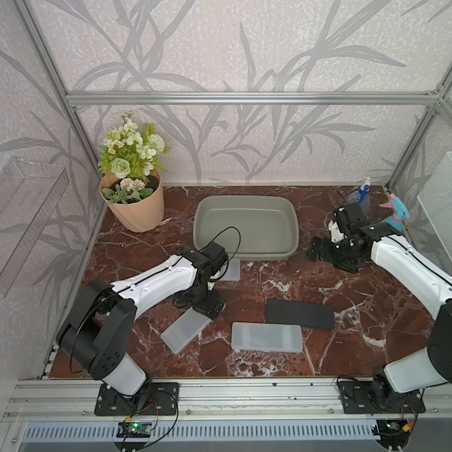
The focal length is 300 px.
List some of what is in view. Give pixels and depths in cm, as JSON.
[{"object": "aluminium front rail", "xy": [75, 400], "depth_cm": 75.9}, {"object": "artificial green white flowers", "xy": [129, 155], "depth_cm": 91.9}]
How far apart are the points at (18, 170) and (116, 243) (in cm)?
37.7
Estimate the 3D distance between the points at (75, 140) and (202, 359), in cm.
84.0
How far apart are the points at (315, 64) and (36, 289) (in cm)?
105.3
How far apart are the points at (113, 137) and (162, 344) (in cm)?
61.4
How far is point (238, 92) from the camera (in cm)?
96.8
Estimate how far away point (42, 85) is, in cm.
88.0
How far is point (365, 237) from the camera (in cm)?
61.9
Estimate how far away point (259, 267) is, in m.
0.997
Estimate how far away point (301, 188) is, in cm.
121.8
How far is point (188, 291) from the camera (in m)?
0.721
